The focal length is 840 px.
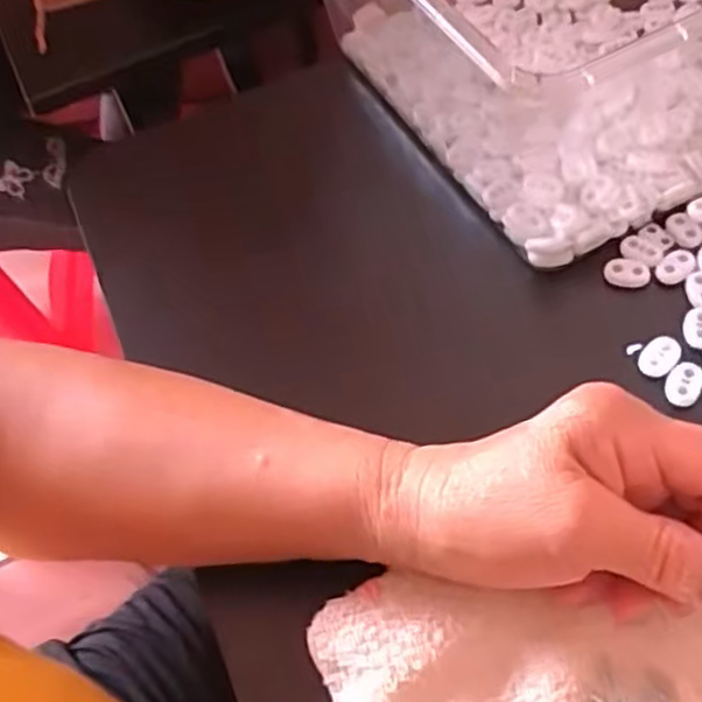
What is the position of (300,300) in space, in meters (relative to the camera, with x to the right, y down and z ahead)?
(-0.038, -0.039, 0.645)

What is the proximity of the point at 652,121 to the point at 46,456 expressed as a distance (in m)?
0.350

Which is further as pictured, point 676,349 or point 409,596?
point 676,349

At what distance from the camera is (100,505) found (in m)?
0.345

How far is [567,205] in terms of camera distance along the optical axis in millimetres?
423

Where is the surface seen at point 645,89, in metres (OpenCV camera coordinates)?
(0.171, -0.152, 0.469)

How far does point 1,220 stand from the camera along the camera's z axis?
0.880m

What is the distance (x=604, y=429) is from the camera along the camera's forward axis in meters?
0.273

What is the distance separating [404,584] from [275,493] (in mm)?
63

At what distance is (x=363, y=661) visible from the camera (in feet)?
1.024

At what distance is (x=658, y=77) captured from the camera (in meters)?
0.474

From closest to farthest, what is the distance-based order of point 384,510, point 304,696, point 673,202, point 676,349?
1. point 384,510
2. point 676,349
3. point 673,202
4. point 304,696

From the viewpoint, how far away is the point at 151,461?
33.8cm

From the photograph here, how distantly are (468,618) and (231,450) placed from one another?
111 mm

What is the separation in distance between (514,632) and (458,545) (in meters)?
0.056

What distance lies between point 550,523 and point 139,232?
438 millimetres

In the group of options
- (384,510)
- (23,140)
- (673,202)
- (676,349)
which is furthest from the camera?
(23,140)

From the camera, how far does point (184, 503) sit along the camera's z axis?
33.1 centimetres

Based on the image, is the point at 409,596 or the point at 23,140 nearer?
the point at 409,596

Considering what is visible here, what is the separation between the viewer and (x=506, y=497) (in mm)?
278

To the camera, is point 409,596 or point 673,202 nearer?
point 409,596

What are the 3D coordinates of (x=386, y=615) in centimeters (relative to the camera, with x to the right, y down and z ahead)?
(1.4, 10.0, 32.2)

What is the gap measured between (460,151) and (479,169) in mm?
25
